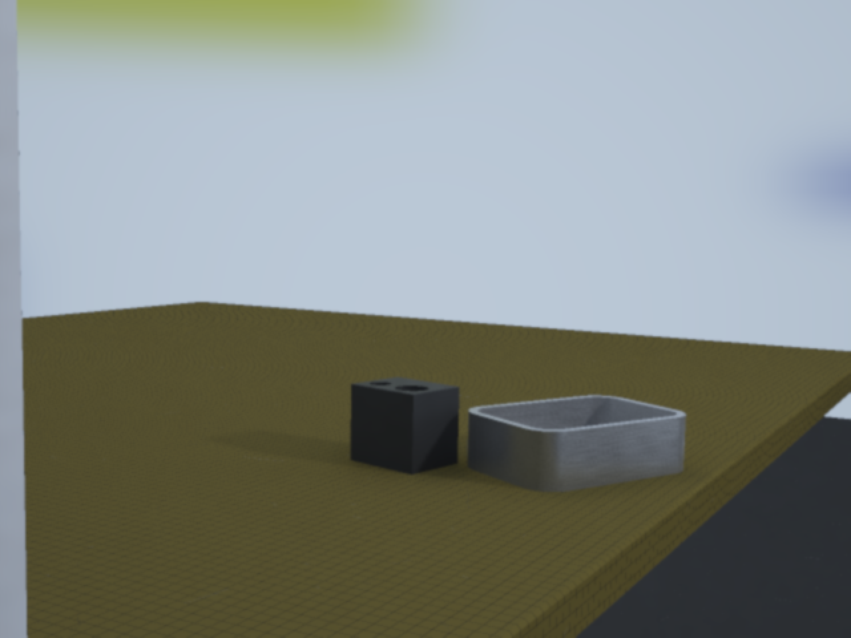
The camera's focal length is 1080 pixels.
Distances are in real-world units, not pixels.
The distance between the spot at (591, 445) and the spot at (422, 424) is 0.116 metres.
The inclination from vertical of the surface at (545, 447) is 0 deg.
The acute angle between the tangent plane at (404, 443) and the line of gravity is 0 deg.
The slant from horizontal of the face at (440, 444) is 90 deg.
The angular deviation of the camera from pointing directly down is 84 deg.
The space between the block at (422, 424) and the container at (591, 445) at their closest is 0.007 metres.
